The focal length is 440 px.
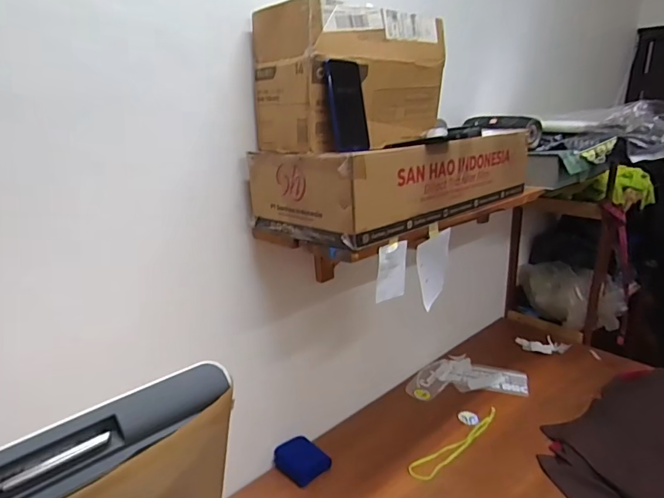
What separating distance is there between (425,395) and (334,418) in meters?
0.323

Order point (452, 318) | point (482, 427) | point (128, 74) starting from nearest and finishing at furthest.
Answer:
1. point (128, 74)
2. point (482, 427)
3. point (452, 318)

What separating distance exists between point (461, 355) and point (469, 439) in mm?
408

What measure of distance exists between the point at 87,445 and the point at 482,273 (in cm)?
162.5

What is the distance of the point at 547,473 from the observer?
1.124 meters

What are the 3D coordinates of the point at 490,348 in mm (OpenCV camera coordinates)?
(588, 371, 1664)

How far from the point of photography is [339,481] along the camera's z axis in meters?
1.116

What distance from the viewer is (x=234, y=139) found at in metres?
0.886

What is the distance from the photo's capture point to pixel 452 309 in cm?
169.4

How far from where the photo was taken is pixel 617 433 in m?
1.205

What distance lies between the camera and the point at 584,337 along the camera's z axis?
1.705 metres

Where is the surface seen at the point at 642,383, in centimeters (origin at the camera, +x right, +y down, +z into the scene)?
(83.6, 36.4, 122.1)

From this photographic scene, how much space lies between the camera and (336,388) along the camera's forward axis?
1.320m

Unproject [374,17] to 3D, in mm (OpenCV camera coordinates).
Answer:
(78, -428, 832)

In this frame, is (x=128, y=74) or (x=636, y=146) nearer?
(x=128, y=74)

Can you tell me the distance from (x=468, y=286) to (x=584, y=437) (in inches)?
27.89

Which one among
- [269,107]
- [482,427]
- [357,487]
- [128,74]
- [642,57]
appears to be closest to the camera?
[128,74]

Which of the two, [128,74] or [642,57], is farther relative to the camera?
[642,57]

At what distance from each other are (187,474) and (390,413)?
902 mm

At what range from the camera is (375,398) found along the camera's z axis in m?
1.407

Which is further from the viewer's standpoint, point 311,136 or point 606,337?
point 606,337

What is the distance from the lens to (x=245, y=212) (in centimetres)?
94.0

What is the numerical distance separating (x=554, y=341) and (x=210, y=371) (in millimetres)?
1499
